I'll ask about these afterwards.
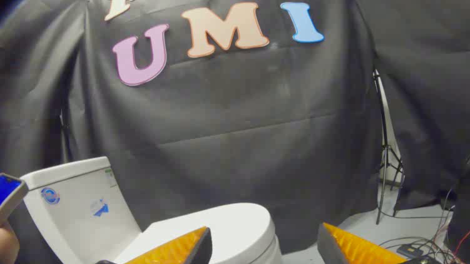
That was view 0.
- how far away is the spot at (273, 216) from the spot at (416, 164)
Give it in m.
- 0.831 metres
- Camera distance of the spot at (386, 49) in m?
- 0.785 metres
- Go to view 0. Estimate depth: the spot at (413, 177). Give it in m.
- 0.778 metres
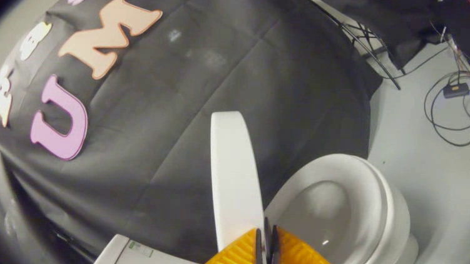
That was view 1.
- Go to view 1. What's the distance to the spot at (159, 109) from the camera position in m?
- 0.662 metres
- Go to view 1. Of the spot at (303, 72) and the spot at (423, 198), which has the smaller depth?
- The spot at (423, 198)
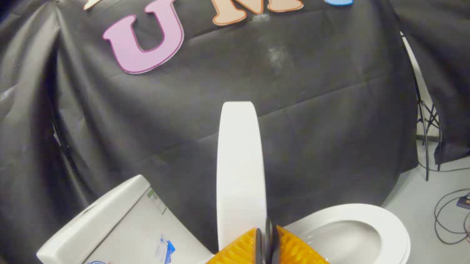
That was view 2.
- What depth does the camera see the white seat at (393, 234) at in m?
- 0.255 metres
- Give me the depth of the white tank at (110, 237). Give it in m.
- 0.211 metres
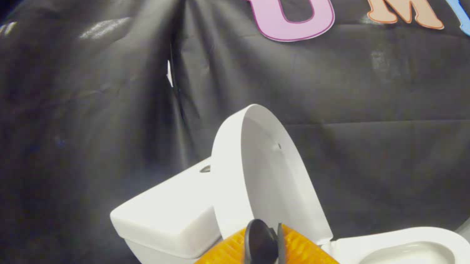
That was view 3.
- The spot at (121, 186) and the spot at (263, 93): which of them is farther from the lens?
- The spot at (263, 93)
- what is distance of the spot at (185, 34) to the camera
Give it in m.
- 0.692 metres
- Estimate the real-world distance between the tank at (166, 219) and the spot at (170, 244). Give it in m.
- 0.023 metres
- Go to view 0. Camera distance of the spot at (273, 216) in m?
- 0.805 metres
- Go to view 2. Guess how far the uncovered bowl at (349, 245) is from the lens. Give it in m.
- 0.356 metres
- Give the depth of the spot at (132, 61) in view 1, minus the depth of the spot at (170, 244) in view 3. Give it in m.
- 0.515 metres
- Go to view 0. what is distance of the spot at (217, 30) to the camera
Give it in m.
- 0.831 metres
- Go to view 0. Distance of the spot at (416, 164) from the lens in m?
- 0.759 metres
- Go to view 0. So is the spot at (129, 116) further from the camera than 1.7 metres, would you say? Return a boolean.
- False
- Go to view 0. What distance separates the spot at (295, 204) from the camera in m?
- 0.805 metres
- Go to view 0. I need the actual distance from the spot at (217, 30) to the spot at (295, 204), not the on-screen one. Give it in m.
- 0.962 metres
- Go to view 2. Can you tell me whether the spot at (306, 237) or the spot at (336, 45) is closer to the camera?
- The spot at (306, 237)
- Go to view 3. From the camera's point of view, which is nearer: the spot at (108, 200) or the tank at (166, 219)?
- The tank at (166, 219)
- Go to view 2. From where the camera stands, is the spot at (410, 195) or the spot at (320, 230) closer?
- The spot at (320, 230)
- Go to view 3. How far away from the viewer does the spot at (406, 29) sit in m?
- 0.433 metres
